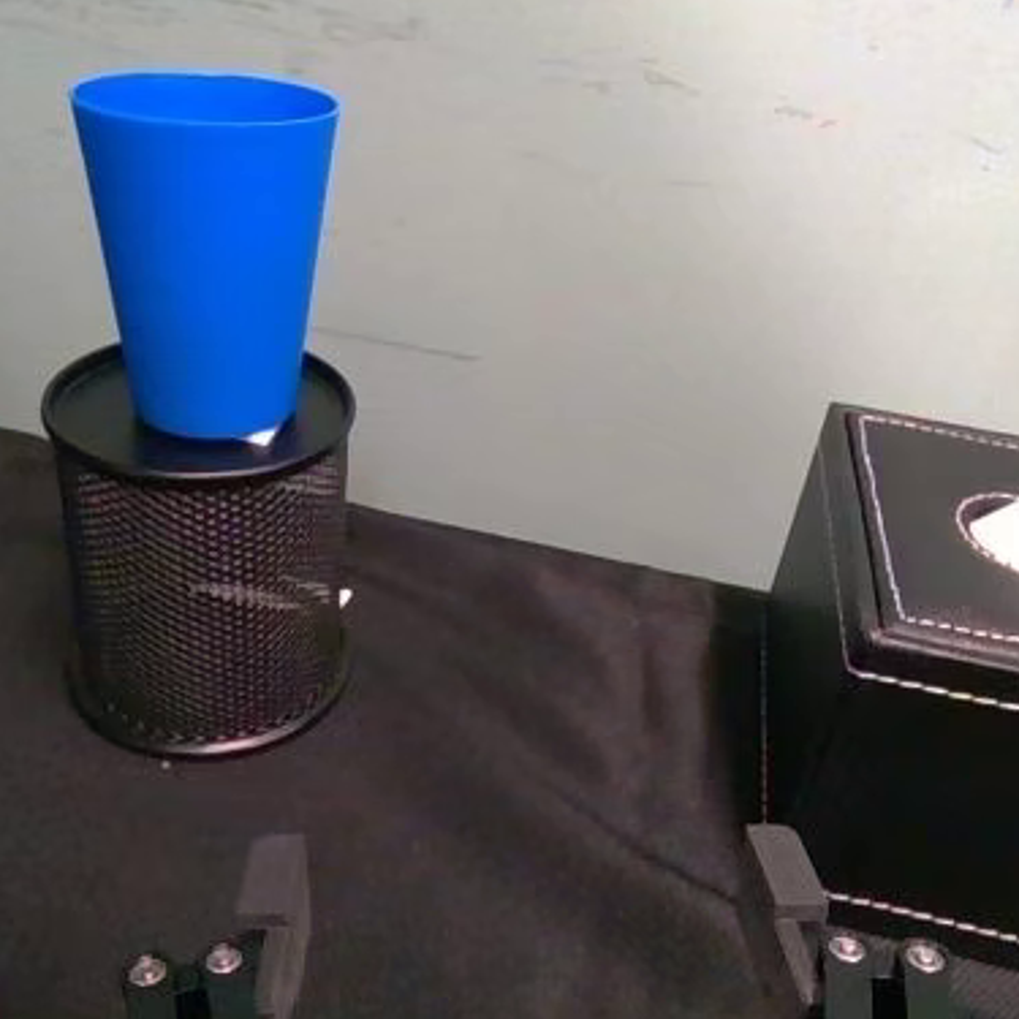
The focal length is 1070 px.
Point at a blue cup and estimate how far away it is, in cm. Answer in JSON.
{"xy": [205, 164], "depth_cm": 22.8}
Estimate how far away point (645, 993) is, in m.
0.26
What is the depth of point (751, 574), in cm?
71.1
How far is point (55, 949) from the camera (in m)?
0.26
